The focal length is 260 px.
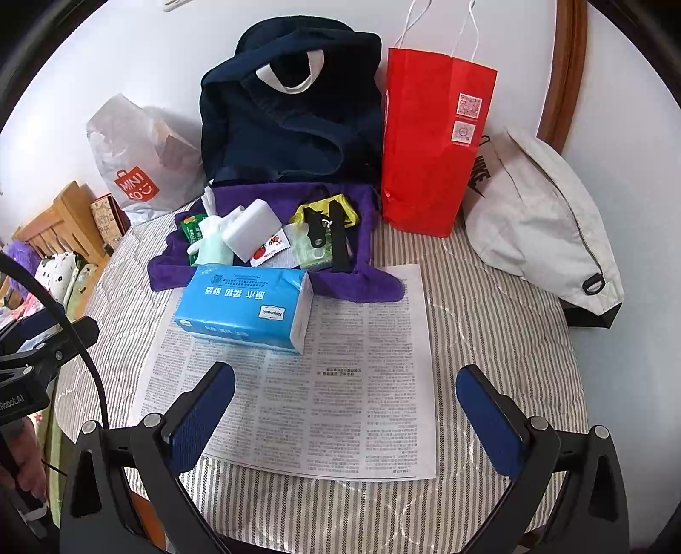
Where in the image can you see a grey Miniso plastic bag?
[136,162]

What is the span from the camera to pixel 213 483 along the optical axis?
200mm

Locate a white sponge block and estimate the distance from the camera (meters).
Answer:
(251, 227), 0.342 meters

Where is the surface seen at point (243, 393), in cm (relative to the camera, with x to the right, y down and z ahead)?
(-11.6, 11.8, 26.5)

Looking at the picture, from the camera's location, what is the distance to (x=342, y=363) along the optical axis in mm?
286

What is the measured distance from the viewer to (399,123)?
0.887ft

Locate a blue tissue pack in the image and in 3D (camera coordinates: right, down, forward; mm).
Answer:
(247,307), at (-105, 19, 265)

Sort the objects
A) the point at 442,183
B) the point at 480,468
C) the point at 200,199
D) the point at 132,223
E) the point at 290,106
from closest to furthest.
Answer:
the point at 480,468, the point at 442,183, the point at 290,106, the point at 200,199, the point at 132,223

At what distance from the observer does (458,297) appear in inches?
13.11

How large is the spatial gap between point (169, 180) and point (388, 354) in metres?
0.53

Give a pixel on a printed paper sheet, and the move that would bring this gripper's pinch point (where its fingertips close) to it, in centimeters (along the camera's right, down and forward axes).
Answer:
[340,404], offset (-0.6, 8.4, 12.8)

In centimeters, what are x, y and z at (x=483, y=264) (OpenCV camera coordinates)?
(21.5, -3.9, 36.7)

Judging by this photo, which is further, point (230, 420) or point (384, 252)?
point (384, 252)

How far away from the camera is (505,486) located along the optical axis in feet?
0.61

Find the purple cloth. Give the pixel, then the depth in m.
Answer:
[365, 281], 0.316 m

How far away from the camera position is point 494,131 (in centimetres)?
44.3

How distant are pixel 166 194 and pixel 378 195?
446 mm

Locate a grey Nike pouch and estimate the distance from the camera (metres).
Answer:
(541, 222), 0.252 metres

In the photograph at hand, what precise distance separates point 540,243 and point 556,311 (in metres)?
0.13

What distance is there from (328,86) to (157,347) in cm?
49.8

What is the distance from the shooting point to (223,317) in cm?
26.1

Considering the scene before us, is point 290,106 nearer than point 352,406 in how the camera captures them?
No

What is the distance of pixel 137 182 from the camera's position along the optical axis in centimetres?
37.1
